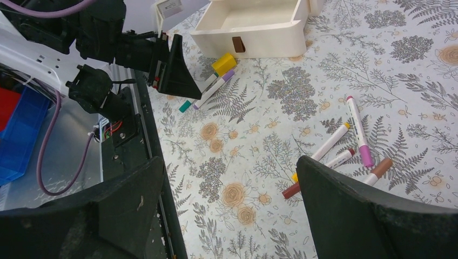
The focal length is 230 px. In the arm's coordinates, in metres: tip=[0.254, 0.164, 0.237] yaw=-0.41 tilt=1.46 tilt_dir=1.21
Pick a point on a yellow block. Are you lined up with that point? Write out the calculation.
Yellow block: pixel (224, 64)
Spot straight below the gripper: (295, 227)
Offset right in the picture ≈ -0.102 m
Offset up in the picture ≈ 0.353 m
Picture right, in the arm's axes = (cos(yaw), sin(yaw)) = (cos(-0.41), sin(-0.41)) = (0.917, -0.399)
Picture up, in the arm's axes = (-sin(yaw), cos(yaw)) = (0.399, 0.917)
Move = offset right · picture right + offset up · picture up = -0.102 · (0.917, -0.399) + 0.353 · (0.399, 0.917) = (0.047, 0.364) m
Goal = tip + move = (0.254, 0.164) + (0.047, 0.364) = (0.301, 0.528) m
Length of the move = √(0.047² + 0.364²) = 0.367 m
Lined up (within 0.02 m)? 0.367 ≥ 0.02, so no
